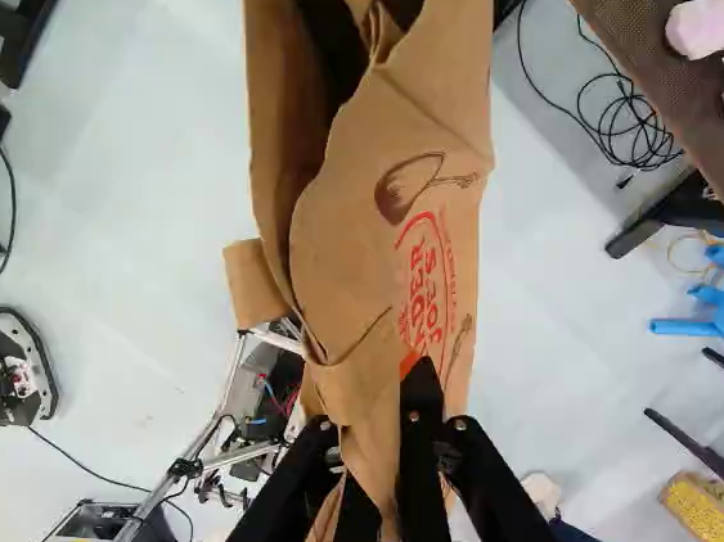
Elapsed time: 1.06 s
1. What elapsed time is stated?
1.06 s
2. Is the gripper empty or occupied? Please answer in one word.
Occupied
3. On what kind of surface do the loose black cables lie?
A pale, whitish floor
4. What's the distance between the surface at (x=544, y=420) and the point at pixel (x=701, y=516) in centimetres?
Roughly 85.3 cm
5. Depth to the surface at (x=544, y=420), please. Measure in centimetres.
Roughly 129.7 cm
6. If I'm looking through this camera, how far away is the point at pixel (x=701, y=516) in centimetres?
Roughly 113.0 cm
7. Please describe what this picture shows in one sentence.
A black gripper holds a crumpled brown paper bag with red printing above a pale floor, with cables, metal framing and other equipment around it.
